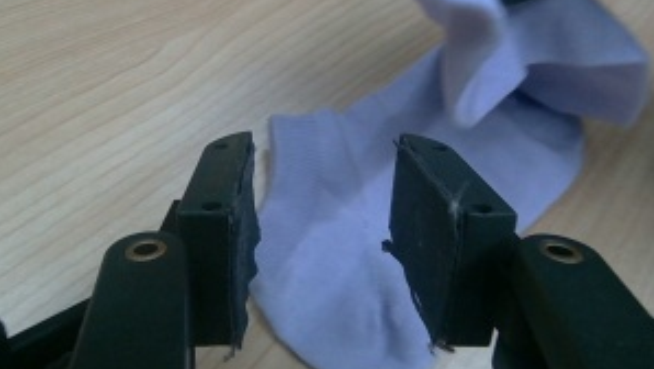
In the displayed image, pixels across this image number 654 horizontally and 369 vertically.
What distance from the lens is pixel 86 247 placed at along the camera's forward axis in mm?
147

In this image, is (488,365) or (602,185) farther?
(602,185)

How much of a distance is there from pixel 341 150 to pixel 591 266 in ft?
0.399

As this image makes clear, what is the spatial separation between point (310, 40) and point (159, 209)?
4.42 inches

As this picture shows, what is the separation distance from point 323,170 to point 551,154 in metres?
0.104

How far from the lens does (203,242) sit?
6.9 centimetres

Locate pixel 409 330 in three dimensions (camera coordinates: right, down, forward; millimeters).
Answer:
(25, 45, 153)

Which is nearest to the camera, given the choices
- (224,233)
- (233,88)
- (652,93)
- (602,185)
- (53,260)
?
(224,233)

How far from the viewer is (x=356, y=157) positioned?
0.612 feet

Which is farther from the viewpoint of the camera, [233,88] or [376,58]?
[376,58]

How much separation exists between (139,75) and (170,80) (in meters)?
0.013

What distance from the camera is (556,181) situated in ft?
0.680

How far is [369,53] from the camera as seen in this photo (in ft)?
0.749

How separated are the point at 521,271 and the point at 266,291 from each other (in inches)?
3.73

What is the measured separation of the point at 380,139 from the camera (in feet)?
0.640

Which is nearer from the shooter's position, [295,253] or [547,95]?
[295,253]

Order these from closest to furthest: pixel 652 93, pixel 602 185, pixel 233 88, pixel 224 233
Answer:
pixel 224 233 → pixel 233 88 → pixel 602 185 → pixel 652 93

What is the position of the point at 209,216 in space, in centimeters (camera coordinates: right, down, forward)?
(-1.7, 0.5, 6.7)

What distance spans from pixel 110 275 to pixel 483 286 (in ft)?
0.175

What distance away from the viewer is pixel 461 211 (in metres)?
0.073

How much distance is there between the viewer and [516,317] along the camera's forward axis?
0.227 feet

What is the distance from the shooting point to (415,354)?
0.495ft

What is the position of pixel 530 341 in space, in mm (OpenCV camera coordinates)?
(26, 20, 66)
